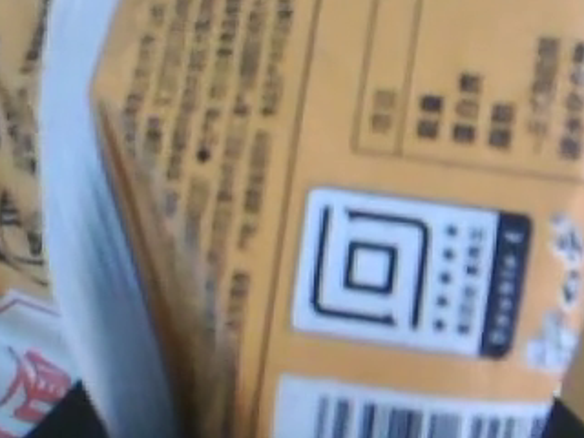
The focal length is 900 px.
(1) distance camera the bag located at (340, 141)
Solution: About 2.8 in
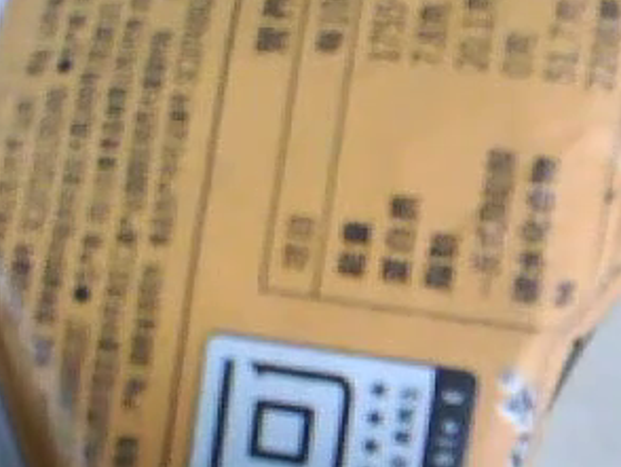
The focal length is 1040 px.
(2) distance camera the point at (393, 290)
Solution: About 2.8 in
